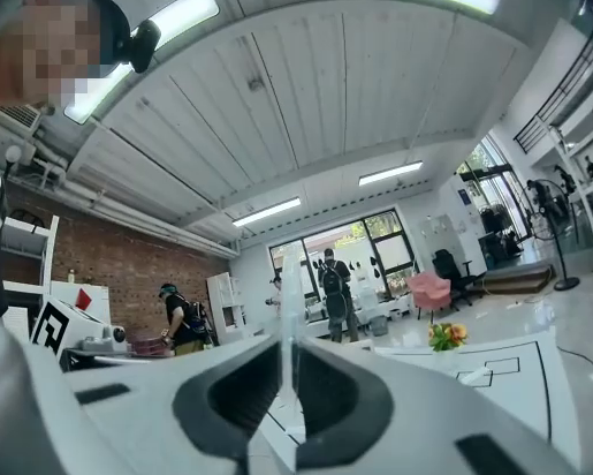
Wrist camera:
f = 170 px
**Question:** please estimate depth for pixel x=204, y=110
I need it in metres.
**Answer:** Depth: 1.341m.

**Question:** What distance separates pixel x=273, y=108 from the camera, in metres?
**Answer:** Roughly 1.565m.

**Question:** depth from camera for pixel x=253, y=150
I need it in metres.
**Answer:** Around 2.019m.

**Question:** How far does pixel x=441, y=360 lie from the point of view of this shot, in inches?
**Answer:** Roughly 12.5in.

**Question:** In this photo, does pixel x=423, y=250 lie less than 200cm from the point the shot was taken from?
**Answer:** No.

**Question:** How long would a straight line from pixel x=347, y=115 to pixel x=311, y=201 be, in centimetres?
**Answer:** About 186.7cm, straight-line.

